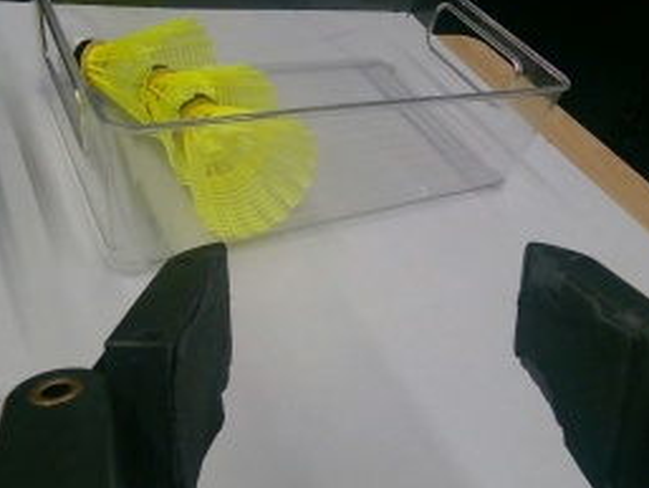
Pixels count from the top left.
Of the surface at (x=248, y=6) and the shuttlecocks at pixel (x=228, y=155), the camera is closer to the shuttlecocks at pixel (x=228, y=155).
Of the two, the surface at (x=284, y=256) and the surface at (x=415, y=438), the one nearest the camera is the surface at (x=415, y=438).
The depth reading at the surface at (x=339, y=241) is 0.287 m.
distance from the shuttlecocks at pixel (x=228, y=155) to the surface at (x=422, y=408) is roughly 0.131 m
